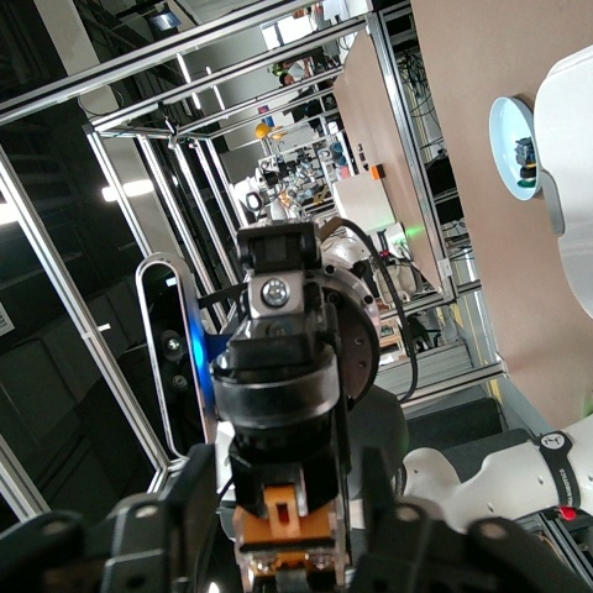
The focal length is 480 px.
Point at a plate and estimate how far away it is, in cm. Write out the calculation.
Position in the image: (509, 116)
Edges: (507, 98), (520, 199)
Apparent span = √((520 − 507)² + (199 − 98)²) = 102 px
Physical span ≈ 18.0 cm
Depth = focal length × physical span / apparent span = 480 × 18.0 / 102 = 84.7 cm
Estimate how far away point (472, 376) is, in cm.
156.6
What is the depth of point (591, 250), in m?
0.410
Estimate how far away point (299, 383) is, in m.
0.146
